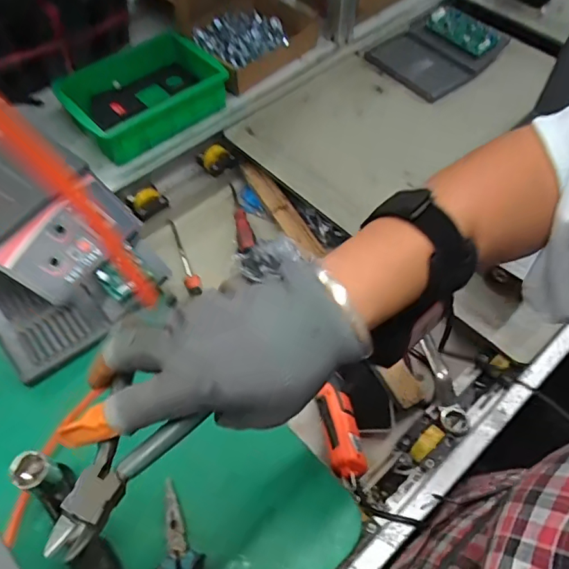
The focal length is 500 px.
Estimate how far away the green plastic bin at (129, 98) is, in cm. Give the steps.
Opposite edges: (81, 129), (211, 55)
Real size across the view ≈ 25.4 cm
Apparent size = √((211 - 81)² + (129 - 55)²) = 150 px
Depth = focal length · real size / apparent size = 500 · 25.4 / 150 = 84.7 cm
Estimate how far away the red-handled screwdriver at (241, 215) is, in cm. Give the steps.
Opposite edges: (232, 183), (241, 253)
Real size across the view ≈ 11.7 cm
Apparent size = √((241 - 232)² + (253 - 183)²) = 71 px
Depth = focal length · real size / apparent size = 500 · 11.7 / 71 = 82.4 cm
